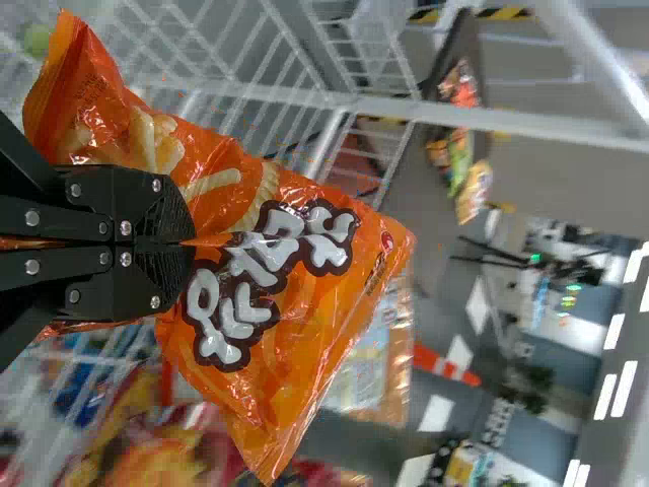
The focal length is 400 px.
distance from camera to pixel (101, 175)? 118 millimeters.
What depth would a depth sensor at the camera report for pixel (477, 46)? 1205 millimeters.
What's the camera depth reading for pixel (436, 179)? 1267 millimeters.
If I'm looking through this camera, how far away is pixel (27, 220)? 98 millimeters.
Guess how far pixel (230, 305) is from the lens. 165 millimeters.
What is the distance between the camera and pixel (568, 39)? 307 millimeters.
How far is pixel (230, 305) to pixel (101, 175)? 71 millimeters.
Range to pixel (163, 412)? 335 millimeters.
